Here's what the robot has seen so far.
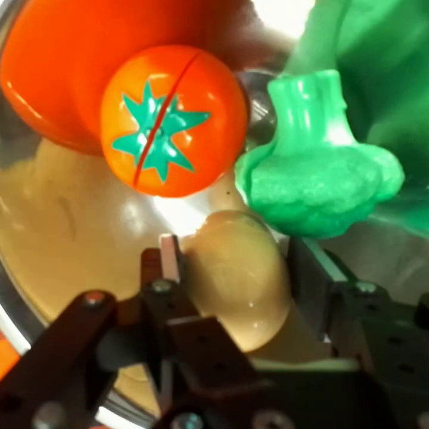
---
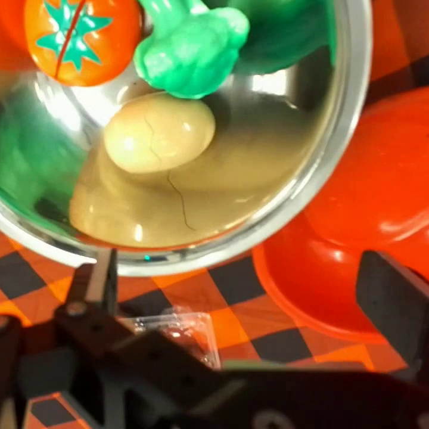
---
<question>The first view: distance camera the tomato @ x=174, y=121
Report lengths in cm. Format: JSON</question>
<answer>{"answer_cm": 15.5}</answer>
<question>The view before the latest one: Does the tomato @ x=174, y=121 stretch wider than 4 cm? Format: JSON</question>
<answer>{"answer": true}</answer>
